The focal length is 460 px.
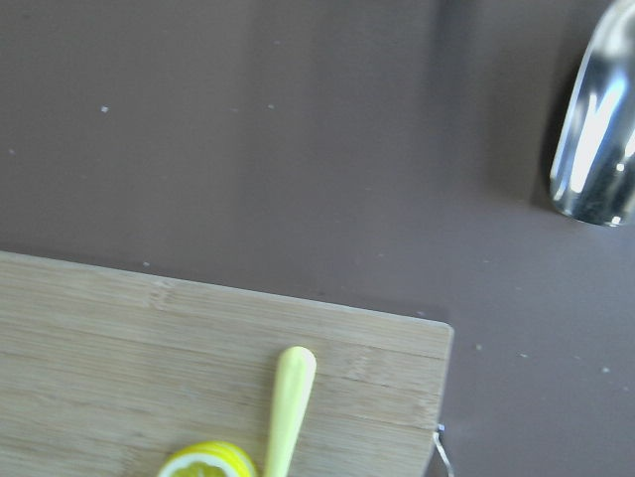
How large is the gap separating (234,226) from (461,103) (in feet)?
0.56

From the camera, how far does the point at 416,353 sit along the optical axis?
28.6cm

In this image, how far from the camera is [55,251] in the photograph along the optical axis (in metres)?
0.32

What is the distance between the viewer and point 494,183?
29.8 centimetres

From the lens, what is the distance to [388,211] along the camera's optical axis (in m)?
0.30

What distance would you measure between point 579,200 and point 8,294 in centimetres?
37.1

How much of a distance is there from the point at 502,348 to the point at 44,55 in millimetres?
369

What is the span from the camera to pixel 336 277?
305 millimetres

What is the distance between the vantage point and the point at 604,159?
275 millimetres

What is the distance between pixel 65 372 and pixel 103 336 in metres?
0.03

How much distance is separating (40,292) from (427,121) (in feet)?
0.91

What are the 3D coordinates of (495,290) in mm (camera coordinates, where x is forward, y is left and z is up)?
(299, -115, -35)

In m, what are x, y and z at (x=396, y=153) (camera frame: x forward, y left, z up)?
(0.302, -0.051, 0.055)

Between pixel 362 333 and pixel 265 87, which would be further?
pixel 265 87

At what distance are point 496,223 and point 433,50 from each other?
0.12m

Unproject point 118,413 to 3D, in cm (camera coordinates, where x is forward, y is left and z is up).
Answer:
(29.5, 12.9, -11.4)

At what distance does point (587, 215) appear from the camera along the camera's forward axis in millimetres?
286

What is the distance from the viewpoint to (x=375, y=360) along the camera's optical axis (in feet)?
0.94

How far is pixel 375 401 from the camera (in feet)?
0.94

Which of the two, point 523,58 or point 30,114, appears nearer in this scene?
point 523,58

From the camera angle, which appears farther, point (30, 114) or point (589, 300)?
point (30, 114)
